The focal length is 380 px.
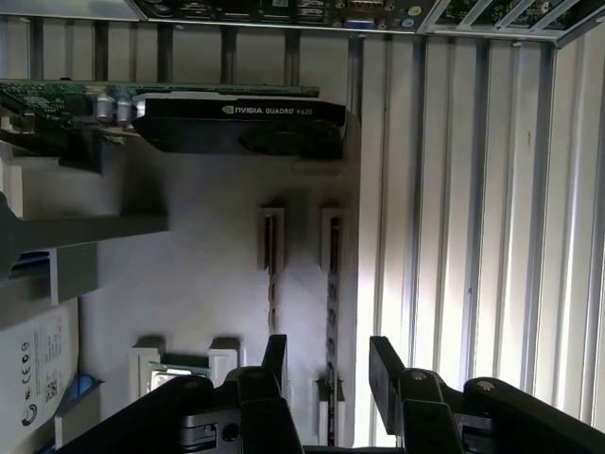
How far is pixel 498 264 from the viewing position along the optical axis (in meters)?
0.23

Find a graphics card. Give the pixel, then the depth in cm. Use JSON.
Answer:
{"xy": [235, 123], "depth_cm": 15.4}

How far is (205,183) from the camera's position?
22.4 centimetres

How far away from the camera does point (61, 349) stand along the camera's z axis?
0.21 meters

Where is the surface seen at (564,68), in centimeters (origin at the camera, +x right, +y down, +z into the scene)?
(16.0, -9.9, 22.5)

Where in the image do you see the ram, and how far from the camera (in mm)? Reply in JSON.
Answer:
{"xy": [330, 302], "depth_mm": 228}

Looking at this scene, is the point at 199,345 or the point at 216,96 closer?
the point at 216,96

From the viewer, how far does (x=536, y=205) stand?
0.761ft

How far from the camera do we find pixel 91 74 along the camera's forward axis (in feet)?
0.74

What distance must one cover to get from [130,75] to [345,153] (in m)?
0.14

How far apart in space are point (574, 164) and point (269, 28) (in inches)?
8.05

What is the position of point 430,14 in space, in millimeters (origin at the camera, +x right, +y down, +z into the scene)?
(66, -113, 193)

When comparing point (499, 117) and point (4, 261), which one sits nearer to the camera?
point (4, 261)

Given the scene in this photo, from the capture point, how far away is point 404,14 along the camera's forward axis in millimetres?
193

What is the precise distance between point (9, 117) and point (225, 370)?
0.17 m

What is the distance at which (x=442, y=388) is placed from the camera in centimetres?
11.1

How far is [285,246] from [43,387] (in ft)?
0.49

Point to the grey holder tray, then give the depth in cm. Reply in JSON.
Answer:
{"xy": [208, 246], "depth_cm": 22.7}

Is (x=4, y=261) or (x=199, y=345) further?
(x=199, y=345)

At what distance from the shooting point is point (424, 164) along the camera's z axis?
0.750ft
